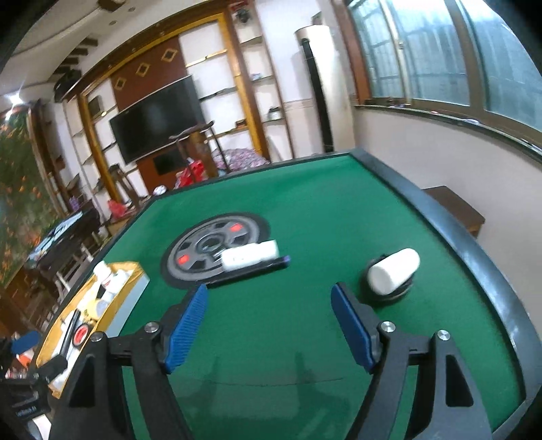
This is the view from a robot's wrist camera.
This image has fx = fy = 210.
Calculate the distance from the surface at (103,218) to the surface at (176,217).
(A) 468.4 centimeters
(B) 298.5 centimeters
(B)
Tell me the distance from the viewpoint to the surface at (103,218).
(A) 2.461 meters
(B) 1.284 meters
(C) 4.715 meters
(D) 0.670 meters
(A)
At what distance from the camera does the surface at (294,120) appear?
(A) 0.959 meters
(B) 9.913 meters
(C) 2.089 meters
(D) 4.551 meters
(C)
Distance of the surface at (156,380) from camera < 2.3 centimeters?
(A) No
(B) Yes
(A)
